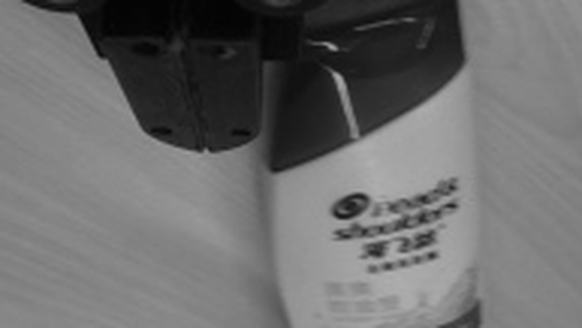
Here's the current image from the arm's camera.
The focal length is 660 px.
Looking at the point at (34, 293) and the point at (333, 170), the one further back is the point at (34, 293).
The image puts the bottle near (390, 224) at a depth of 16.6 centimeters.
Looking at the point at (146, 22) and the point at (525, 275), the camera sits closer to the point at (146, 22).
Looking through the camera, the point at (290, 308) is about 19.5 centimeters away.
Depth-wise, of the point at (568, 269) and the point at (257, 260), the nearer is the point at (257, 260).
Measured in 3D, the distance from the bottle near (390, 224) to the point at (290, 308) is 4.7 centimeters.
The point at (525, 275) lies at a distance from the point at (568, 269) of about 1.7 centimeters.
